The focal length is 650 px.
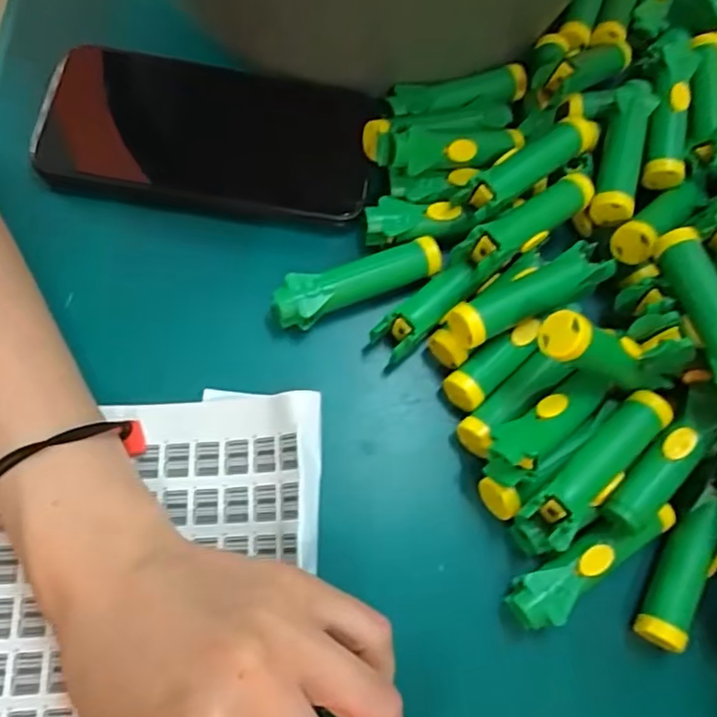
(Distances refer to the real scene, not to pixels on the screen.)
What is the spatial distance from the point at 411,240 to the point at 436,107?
0.253 feet

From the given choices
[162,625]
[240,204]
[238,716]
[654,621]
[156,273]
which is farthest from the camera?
[156,273]

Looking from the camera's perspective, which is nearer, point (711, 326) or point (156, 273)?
point (711, 326)

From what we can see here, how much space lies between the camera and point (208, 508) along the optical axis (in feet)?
0.89

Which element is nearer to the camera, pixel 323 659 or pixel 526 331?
pixel 323 659

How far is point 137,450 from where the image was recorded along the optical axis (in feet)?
0.91

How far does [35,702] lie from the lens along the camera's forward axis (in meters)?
0.24

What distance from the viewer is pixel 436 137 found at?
0.31 meters

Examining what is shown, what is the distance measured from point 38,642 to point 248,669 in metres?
0.11

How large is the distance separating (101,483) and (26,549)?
32 millimetres

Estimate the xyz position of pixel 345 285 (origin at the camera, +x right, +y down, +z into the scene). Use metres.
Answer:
(-0.006, -0.034, 0.299)

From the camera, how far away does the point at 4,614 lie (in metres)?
0.25

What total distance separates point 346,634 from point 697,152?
287 mm

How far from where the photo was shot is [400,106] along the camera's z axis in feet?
1.08

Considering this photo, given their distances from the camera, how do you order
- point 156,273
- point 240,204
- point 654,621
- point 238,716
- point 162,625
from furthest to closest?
point 156,273 > point 240,204 > point 654,621 > point 162,625 > point 238,716

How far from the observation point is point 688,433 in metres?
0.27

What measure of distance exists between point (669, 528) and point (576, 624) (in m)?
0.06

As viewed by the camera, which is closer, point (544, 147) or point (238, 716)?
point (238, 716)

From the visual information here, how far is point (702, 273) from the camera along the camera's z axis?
275mm

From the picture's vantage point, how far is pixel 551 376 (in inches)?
11.50

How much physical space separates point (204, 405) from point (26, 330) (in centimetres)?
7.7

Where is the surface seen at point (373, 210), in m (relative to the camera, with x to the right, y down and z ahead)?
(0.007, -0.072, 0.315)

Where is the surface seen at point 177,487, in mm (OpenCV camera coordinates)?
(-77, 55, 275)
